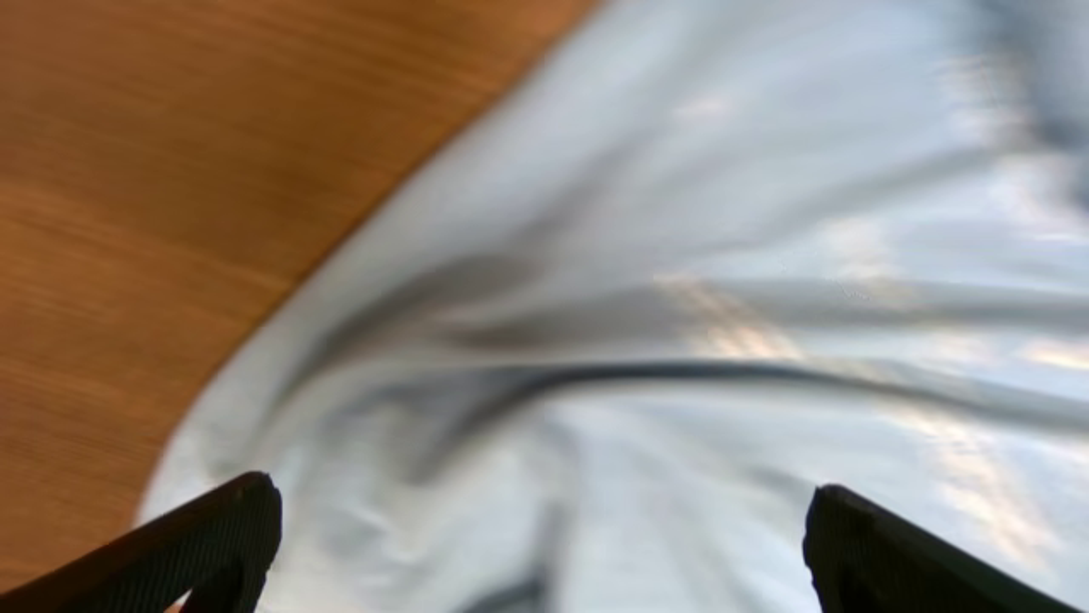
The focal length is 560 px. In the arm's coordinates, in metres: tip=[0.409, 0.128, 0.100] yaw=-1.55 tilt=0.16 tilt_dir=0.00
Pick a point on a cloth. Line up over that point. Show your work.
Cloth: pixel (712, 295)
Going straight down, the gripper lands at: (543, 312)
Offset right in the image ≈ 0.061 m
Offset up in the image ≈ 0.007 m
Image right, in the arm's axes = (cos(yaw), sin(yaw)) = (cos(-1.55), sin(-1.55)) = (0.021, -1.000)
Image up, in the arm's axes = (-sin(yaw), cos(yaw)) = (1.000, 0.021)
Move = offset right × image right + offset up × image up = 0.061 × (0.021, -1.000) + 0.007 × (1.000, 0.021) = (0.008, -0.061) m
New position = tip + move = (0.409, 0.128) + (0.008, -0.061) = (0.417, 0.067) m
Length of the move = √(0.008² + (-0.061)²) = 0.062 m
Lined up before moving (within 0.02 m)? 0.062 ≥ 0.02, so no
